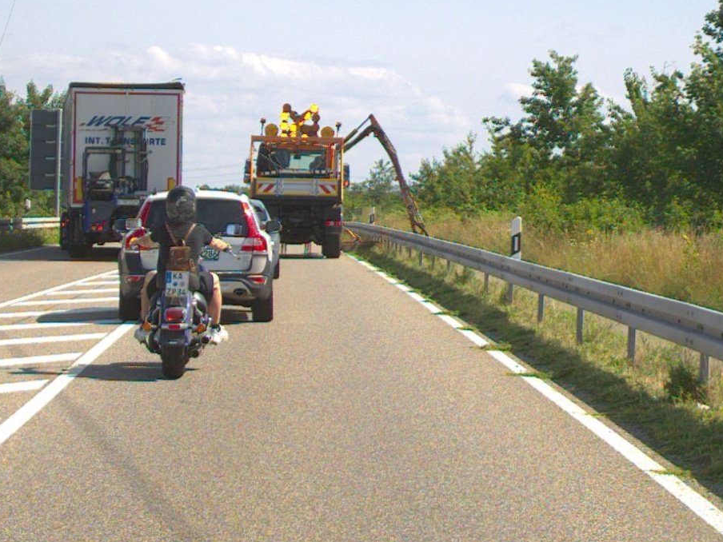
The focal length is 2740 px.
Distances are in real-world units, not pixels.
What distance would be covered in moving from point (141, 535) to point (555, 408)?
7761mm

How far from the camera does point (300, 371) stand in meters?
23.5

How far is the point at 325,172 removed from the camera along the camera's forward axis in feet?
217

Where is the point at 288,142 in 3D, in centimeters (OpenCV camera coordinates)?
(-184, -322, 6911)

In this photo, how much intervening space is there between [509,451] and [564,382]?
5947 mm

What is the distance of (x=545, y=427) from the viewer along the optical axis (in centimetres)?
1799

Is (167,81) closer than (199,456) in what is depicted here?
No

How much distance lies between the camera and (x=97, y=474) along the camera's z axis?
14957mm

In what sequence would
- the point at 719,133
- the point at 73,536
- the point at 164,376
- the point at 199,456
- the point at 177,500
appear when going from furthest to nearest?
the point at 719,133, the point at 164,376, the point at 199,456, the point at 177,500, the point at 73,536

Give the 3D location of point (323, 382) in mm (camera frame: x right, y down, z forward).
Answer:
(-300, 877, 21778)

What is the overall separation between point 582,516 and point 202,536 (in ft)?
6.48

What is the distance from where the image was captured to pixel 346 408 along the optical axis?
19.3m

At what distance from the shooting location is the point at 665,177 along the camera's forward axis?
261ft

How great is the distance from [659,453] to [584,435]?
122 centimetres

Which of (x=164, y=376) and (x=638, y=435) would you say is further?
(x=164, y=376)

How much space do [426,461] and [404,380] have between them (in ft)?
22.1

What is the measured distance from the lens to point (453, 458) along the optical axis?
15.8 m

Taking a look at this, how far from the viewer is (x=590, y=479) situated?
14.9 metres

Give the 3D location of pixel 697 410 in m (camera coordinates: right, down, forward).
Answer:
(2.24, 0.93, 18.35)

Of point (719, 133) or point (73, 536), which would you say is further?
point (719, 133)

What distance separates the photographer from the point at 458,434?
17345 millimetres

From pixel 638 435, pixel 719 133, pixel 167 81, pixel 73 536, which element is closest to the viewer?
pixel 73 536

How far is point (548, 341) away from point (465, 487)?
43.0 ft
